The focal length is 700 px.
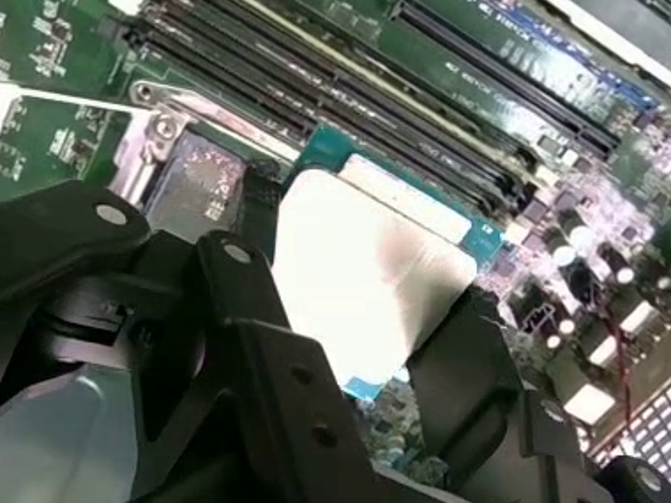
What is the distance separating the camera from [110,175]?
24.9 centimetres

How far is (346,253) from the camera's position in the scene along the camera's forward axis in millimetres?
143

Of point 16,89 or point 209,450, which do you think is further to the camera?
point 16,89

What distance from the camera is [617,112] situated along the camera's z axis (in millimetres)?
248

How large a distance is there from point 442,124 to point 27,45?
0.469ft

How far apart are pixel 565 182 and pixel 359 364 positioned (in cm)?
13.8

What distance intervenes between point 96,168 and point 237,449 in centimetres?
19.9

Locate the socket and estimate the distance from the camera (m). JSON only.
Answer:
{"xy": [207, 175], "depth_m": 0.254}

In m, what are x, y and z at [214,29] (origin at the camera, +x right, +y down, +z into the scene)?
(-0.039, -0.072, 0.232)

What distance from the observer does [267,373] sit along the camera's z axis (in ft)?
0.268

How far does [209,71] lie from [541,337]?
16.3cm

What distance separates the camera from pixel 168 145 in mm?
247

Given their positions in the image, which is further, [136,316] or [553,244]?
[553,244]

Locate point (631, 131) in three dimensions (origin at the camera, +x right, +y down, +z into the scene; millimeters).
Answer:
(103, -41, 252)

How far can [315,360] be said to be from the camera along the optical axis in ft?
0.294

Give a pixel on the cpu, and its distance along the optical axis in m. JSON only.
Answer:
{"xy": [371, 269], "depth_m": 0.145}

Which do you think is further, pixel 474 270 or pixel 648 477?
pixel 474 270

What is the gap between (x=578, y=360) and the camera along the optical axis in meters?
0.278

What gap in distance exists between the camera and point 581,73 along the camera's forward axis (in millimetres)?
241
